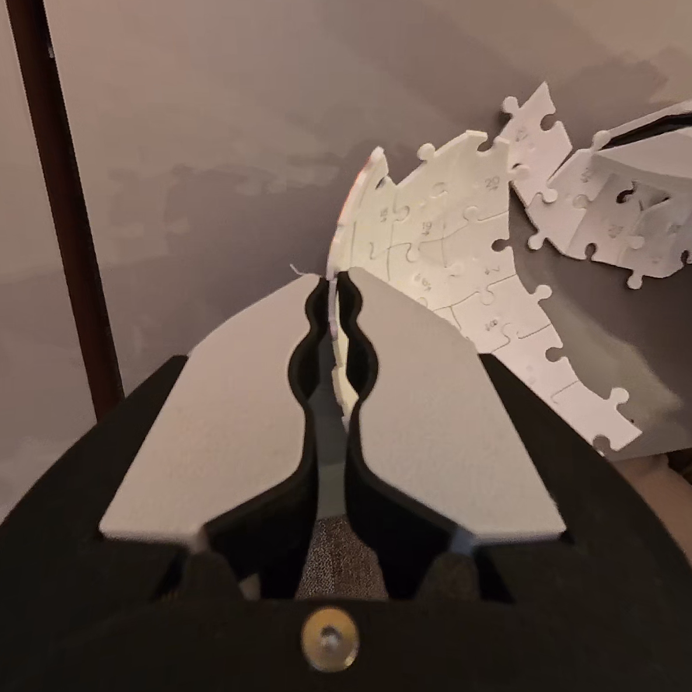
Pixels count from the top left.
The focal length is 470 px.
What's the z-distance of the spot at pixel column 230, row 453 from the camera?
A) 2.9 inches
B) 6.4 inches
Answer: A
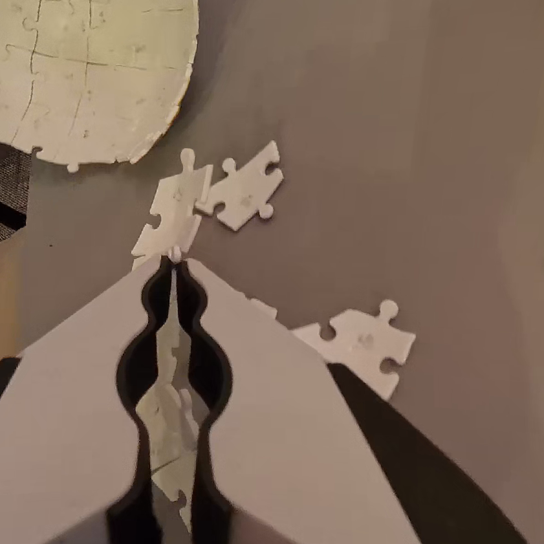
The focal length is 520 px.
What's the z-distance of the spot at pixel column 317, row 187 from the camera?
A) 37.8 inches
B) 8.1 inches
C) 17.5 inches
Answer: B
